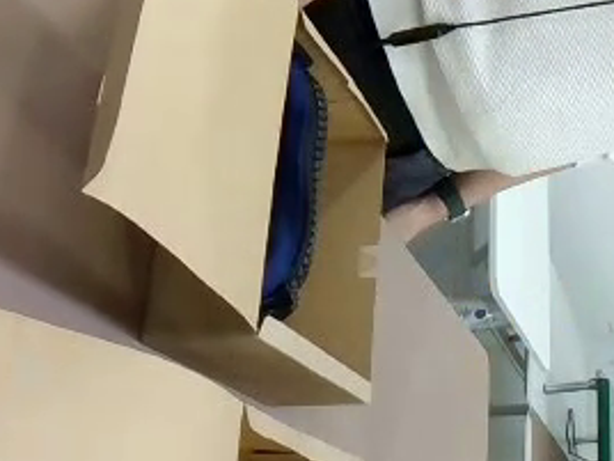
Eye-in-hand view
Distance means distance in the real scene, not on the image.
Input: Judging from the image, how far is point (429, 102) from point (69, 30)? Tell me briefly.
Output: I get 498 millimetres.
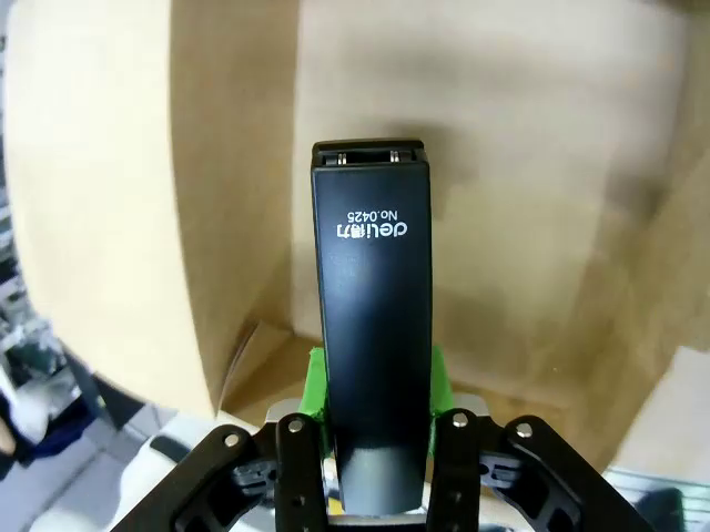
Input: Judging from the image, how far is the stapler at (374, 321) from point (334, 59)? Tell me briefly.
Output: I get 134 millimetres.
